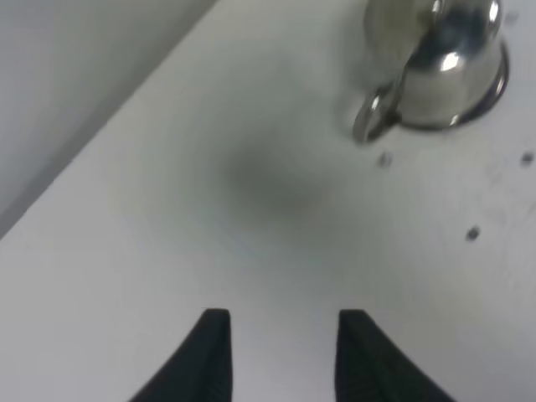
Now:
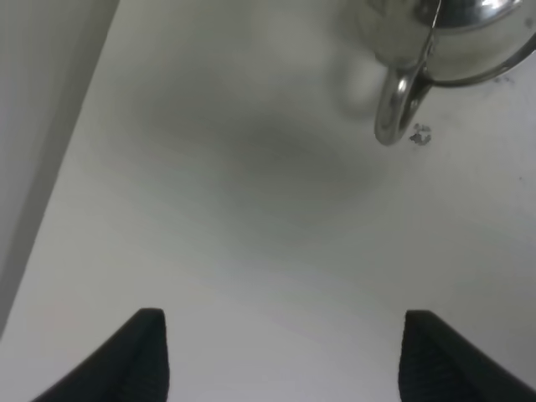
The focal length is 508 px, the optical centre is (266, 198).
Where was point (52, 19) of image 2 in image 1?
[141, 11]
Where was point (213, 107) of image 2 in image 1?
[237, 104]
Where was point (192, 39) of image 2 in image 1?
[239, 54]
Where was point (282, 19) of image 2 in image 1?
[308, 59]
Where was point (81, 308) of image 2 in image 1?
[75, 230]
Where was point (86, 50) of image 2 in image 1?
[157, 41]
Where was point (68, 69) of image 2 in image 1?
[138, 50]
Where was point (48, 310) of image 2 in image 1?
[47, 225]
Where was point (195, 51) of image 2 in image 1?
[239, 62]
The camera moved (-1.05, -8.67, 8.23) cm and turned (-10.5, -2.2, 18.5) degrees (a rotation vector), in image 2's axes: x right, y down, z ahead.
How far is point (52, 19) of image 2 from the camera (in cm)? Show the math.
Match in image 1: (141, 11)
Lens distortion: small
With the camera's turn undone = (141, 11) rotated by (10.5, 2.2, -18.5) degrees = (80, -47)
Shift in y = -47 - 19 = -66 px
Pixels from centre = -47 - 198 = -245 px
Depth = (focal length * move down - pixels from centre * move ahead) / shift = (508 * (-8.67) - (-245) * 8.23) / (-66) = (-4404.36 - (-2016.35)) / (-66) = -2388.01 / (-66) = 36.2 cm
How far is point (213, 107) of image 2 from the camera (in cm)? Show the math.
Match in image 1: (237, 104)
Lens distortion: small
With the camera's turn undone = (237, 104) rotated by (10.5, 2.2, -18.5) degrees = (210, 17)
Shift in y = 17 - 107 = -90 px
Pixels from centre = 17 - 198 = -181 px
Depth = (focal length * move down - pixels from centre * move ahead) / shift = (508 * (-8.67) - (-181) * 8.23) / (-90) = (-4404.36 - (-1489.63)) / (-90) = -2914.73 / (-90) = 32.4 cm
